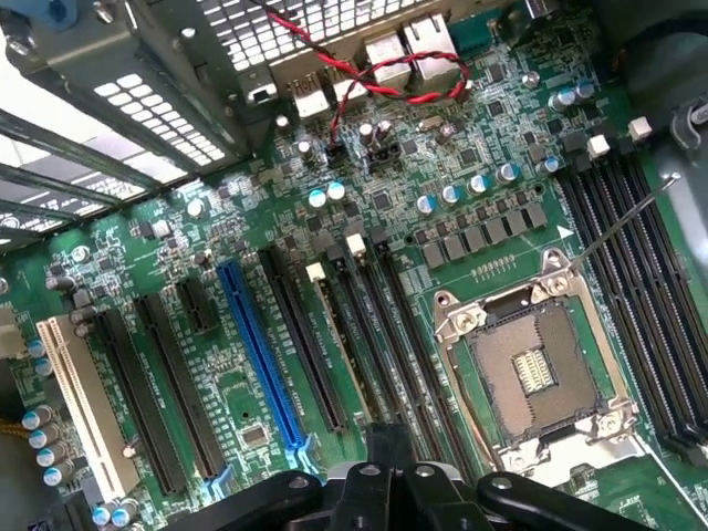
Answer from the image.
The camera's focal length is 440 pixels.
How far do you reckon the socket at pixel (537, 370) is from pixel (365, 125), in centimeters? Digits only.

14.0

distance camera pixel (272, 221)
Measure in centimeters. Digits only.

20.7

What's the camera's distance to the socket at pixel (537, 370), in centimeters? Digits only.

20.8

Has pixel (365, 125) got more than 8 cm of space between it and the camera?

Yes

Range to pixel (457, 104), in centimeters? Digits only.

20.7

Need the farther of pixel (673, 23) and pixel (623, 460) from the camera.

pixel (623, 460)

What's the depth to pixel (599, 457), in centimeters? Digits only.

19.6

